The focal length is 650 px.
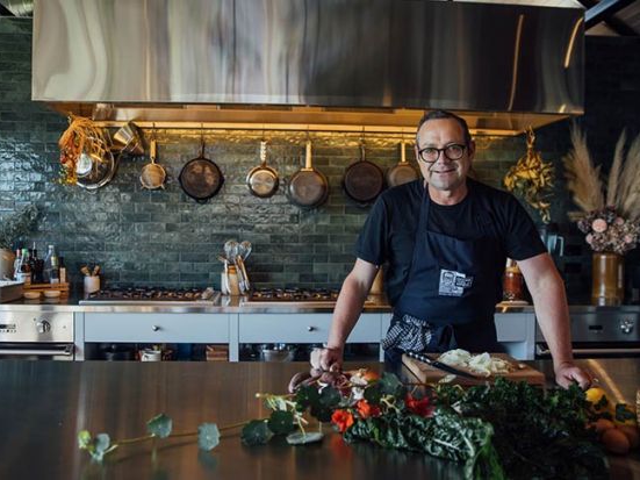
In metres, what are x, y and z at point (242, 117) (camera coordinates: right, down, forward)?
(-0.53, -0.83, 4.38)

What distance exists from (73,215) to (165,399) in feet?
10.1

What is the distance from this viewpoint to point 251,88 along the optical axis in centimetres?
373

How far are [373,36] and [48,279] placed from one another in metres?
2.72

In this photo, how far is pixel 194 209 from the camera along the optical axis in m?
4.61

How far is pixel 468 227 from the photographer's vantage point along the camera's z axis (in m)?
2.58

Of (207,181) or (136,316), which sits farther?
(207,181)

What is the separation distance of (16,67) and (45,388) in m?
3.26

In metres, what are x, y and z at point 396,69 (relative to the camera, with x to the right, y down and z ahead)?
(0.45, -1.00, 3.80)

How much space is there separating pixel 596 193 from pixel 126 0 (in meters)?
3.31

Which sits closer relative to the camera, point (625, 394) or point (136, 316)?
point (625, 394)

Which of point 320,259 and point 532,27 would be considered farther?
point 320,259

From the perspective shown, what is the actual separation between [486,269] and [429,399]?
116cm

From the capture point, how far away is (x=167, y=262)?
461 centimetres

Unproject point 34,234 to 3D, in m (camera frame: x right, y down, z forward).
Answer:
(-2.01, -0.04, 4.50)

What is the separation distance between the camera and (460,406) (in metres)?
1.35

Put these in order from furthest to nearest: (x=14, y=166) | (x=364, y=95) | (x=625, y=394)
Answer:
1. (x=14, y=166)
2. (x=364, y=95)
3. (x=625, y=394)

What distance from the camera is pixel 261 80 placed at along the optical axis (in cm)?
375

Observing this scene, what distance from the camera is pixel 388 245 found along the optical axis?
2.65 metres

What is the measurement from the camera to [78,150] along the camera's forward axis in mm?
4144

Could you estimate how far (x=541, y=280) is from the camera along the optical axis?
2.41 meters

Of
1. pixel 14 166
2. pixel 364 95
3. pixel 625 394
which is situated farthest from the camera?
pixel 14 166

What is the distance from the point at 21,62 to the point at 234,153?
1.58 m
